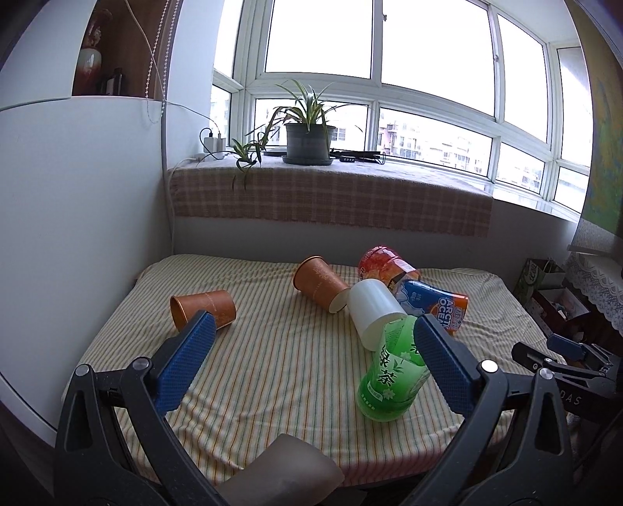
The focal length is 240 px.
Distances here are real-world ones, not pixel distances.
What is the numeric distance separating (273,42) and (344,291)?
1347 millimetres

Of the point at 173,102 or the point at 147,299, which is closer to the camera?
the point at 147,299

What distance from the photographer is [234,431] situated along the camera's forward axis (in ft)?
0.614

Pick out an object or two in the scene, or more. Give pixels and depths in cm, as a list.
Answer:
- green cup (393, 374): 17.5 cm

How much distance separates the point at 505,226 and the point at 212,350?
32.93 inches

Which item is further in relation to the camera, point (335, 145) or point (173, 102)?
point (335, 145)

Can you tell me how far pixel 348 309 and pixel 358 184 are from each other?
0.303m

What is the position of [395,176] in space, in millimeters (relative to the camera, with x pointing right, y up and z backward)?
(211, 181, -573)

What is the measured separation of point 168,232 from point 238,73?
94.7cm

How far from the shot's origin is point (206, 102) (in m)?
0.666

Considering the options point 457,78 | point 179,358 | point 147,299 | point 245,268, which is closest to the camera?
point 179,358

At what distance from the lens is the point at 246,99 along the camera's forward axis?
1.063 metres

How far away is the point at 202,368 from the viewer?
0.841 ft

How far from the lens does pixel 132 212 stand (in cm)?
43.7

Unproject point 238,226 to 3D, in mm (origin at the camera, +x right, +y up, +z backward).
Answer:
(-191, 51, -597)

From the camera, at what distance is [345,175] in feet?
1.790

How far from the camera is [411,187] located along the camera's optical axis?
551 millimetres

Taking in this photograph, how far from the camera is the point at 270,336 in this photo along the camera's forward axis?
326 mm
